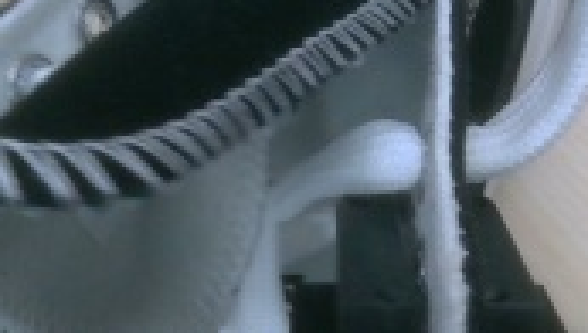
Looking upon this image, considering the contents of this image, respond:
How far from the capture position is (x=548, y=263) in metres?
0.161

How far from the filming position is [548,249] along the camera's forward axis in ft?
0.529

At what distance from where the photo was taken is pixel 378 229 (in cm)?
9.6

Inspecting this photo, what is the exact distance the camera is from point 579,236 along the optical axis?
160 millimetres

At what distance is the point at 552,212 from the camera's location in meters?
0.163

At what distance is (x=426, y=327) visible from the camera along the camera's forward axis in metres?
0.081

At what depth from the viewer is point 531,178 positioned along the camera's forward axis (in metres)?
0.165
